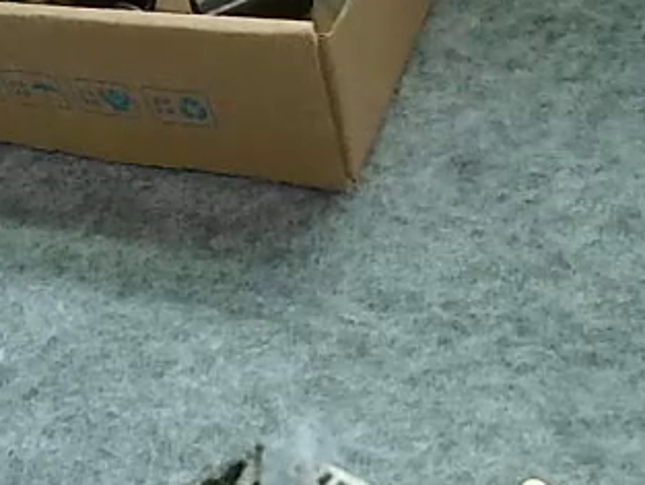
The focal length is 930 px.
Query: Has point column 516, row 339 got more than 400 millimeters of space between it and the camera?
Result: no
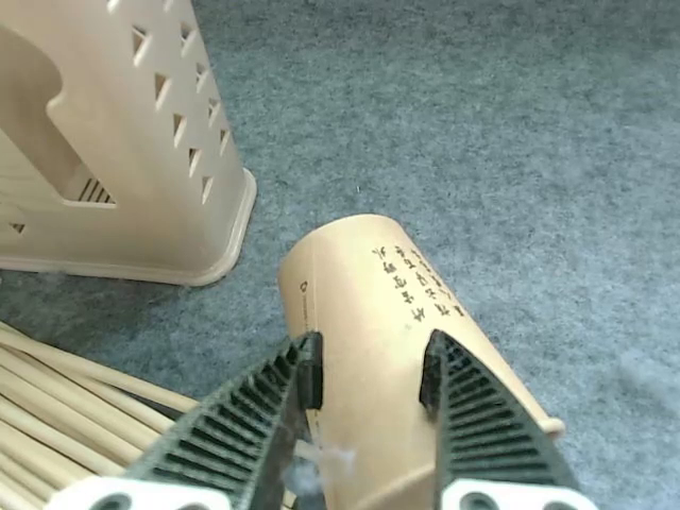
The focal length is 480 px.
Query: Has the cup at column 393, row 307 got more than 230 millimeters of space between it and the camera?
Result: no
